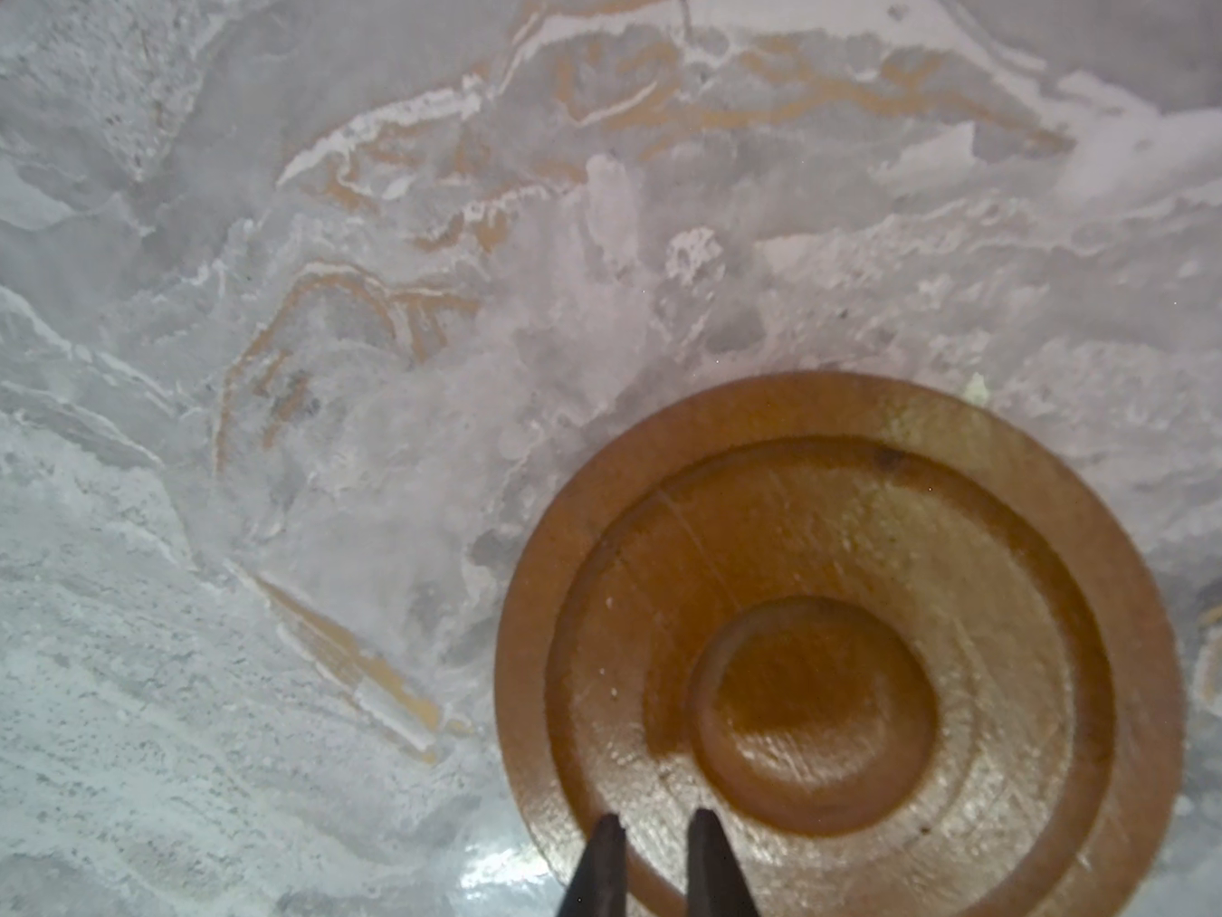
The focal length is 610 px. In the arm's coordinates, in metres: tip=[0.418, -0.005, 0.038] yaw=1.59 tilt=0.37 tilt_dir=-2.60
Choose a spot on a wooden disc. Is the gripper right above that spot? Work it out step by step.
Wooden disc: pixel (838, 631)
Going straight down, the gripper lands at: (666, 774)
Gap right in the image ≈ 0.030 m
Gap up in the image ≈ 0.027 m
Image right, in the arm's axes = (cos(yaw), sin(yaw)) = (cos(1.59), sin(1.59)) = (-0.019, 1.000)
Image up, in the arm's axes = (-sin(yaw), cos(yaw)) = (-1.000, -0.019)
Move = gap right × image right + gap up × image up = 0.030 × (-0.019, 1.000) + 0.027 × (-1.000, -0.019) = (-0.028, 0.029) m
New position = tip + move = (0.418, -0.005) + (-0.028, 0.029) = (0.390, 0.024) m
Distance to move = √((-0.028)² + 0.029²) = 0.040 m
Lined up (within 0.02 m)? 0.040 ≥ 0.02, so no
